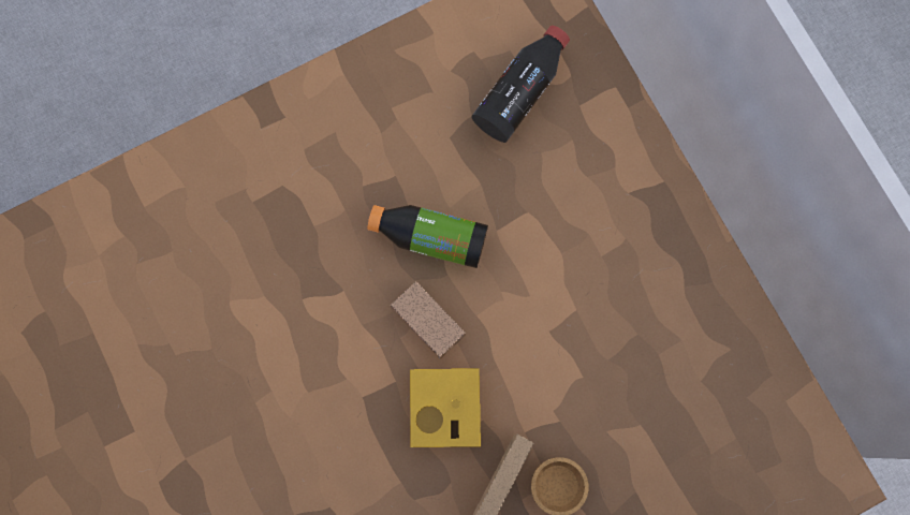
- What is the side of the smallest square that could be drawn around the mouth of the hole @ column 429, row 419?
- 3.1 centimetres
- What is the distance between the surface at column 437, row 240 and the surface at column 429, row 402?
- 18.5 centimetres
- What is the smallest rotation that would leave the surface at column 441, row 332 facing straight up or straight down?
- 0°
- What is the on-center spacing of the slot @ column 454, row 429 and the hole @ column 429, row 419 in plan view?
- 3.1 centimetres
